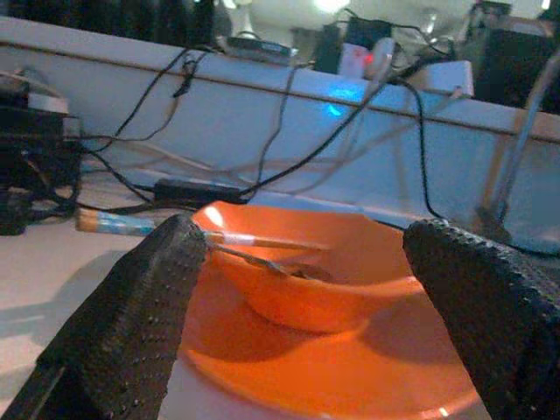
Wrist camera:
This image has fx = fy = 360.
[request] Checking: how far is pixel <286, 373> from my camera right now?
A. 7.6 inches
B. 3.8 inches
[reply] A
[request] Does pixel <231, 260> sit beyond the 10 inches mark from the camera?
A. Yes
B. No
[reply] B
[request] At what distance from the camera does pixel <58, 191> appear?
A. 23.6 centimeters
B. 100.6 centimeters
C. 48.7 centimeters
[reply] C
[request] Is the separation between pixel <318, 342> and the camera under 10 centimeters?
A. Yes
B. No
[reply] B
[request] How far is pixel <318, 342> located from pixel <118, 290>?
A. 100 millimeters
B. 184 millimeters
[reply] B
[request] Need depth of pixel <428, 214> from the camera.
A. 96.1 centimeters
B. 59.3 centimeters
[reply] B
